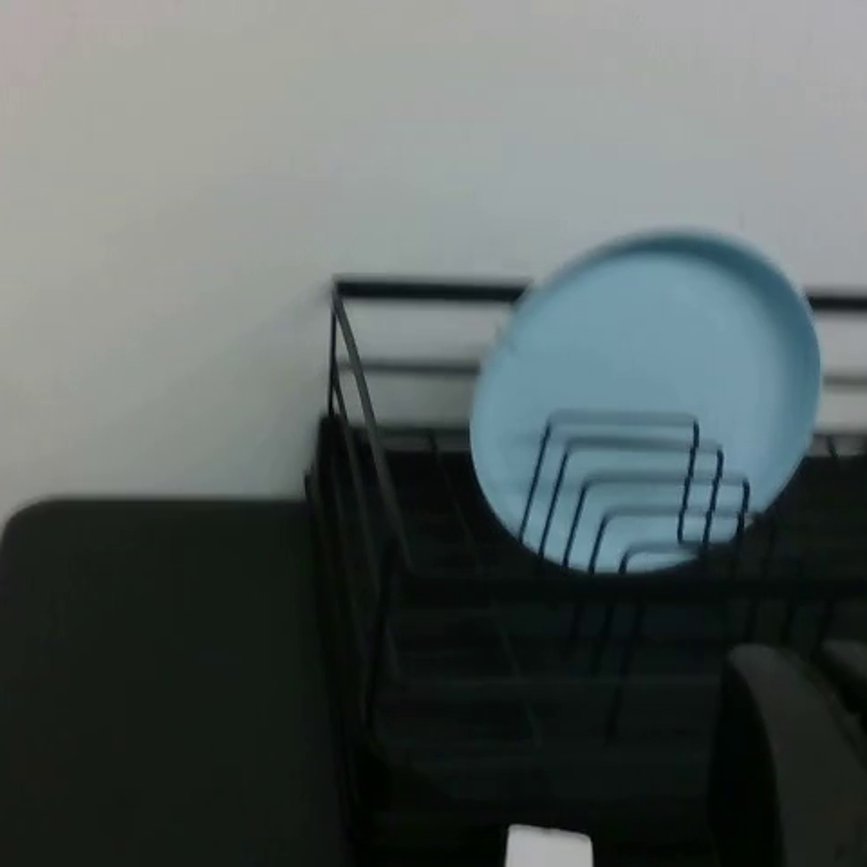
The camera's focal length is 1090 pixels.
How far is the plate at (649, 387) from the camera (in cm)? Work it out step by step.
True size ~ 20.6 cm
Edge pixels: (474, 401), (817, 401)
Apparent size = 817 - 474 = 343 px
Distance = focal length * true size / apparent size = 1090 * 20.6 / 343 = 65.5 cm
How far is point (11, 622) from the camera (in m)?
0.625
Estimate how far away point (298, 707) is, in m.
0.577
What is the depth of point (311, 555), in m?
0.706
